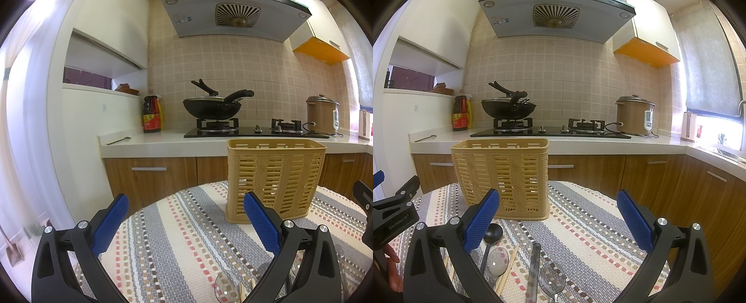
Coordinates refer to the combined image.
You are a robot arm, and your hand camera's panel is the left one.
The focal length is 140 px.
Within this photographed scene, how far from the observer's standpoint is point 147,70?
0.933 meters

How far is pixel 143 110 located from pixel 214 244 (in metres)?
0.897

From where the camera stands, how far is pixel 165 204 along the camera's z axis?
13.38 inches

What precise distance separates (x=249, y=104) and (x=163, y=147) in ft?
2.569

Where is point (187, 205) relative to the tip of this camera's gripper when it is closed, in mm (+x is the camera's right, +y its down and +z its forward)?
(3, 88, 198)

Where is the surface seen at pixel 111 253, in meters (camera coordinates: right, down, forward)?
(-0.136, 0.180, 0.186)

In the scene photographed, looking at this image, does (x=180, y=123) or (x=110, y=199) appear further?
(x=180, y=123)

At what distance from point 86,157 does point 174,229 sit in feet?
1.297

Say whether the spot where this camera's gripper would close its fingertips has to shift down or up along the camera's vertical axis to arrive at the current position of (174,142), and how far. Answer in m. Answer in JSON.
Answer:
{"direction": "up", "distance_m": 0.072}

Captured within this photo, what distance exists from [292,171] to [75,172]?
0.560 m

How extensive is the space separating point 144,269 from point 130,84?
44.63 inches

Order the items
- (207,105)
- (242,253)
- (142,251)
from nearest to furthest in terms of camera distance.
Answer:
(242,253), (142,251), (207,105)

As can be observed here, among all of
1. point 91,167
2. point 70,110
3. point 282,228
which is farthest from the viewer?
point 91,167

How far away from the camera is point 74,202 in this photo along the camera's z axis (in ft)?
1.108

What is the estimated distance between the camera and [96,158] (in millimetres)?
475

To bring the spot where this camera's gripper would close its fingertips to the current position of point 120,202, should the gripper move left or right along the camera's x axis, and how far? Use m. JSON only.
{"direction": "left", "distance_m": 0.050}

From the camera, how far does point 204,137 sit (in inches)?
21.88

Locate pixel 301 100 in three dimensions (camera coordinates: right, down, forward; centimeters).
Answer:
(94.8, -44.5, 83.2)

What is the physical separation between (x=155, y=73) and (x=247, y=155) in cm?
101.8

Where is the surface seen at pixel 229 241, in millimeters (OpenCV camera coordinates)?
(75, 152, 209)

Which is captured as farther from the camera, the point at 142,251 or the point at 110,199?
the point at 110,199

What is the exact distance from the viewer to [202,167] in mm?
481

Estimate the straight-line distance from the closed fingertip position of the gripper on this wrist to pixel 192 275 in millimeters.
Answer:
143

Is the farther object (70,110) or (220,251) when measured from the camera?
(70,110)

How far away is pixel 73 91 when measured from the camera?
33.2 centimetres

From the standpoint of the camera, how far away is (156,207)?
0.327 m

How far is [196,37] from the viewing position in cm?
82.8
